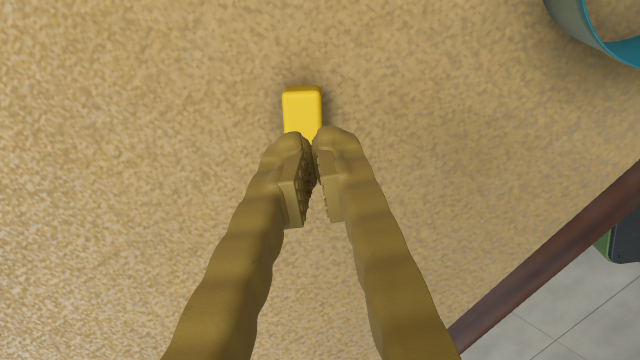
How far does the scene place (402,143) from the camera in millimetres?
307

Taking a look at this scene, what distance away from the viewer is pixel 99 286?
14.40 inches

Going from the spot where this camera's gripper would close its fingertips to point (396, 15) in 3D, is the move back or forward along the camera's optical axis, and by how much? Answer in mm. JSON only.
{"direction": "forward", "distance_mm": 96}

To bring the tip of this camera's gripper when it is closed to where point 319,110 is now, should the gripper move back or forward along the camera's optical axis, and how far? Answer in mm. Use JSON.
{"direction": "forward", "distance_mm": 106}

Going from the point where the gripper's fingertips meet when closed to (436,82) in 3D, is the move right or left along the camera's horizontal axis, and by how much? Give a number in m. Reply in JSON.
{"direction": "right", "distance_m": 0.081}

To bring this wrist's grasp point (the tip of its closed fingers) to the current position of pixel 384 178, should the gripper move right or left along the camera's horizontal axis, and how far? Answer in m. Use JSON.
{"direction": "right", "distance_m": 0.051}

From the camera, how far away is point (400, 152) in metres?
0.31

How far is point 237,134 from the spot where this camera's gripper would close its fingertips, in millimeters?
145

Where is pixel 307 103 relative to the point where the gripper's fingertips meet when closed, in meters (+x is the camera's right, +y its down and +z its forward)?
(-0.006, -0.042, 0.103)

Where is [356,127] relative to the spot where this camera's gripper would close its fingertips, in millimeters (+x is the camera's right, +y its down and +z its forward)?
(28, -29, 129)

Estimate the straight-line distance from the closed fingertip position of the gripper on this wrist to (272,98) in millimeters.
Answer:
133

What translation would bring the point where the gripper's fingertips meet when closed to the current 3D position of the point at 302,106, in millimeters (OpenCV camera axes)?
(-9, -40, 104)

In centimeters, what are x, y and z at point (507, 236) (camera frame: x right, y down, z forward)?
(15.0, 4.5, 34.1)

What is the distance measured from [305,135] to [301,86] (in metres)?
0.03

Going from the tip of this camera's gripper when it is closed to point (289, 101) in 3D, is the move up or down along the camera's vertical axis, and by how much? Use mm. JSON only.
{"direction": "up", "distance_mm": 43}

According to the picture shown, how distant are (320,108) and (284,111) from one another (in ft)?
0.08

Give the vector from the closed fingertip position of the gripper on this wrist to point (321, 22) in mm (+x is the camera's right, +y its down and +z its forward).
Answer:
(3, -92, 98)

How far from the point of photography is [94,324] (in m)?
0.39

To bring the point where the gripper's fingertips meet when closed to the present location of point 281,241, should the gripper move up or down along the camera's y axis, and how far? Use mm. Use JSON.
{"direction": "down", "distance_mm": 27}

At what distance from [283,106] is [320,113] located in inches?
0.97
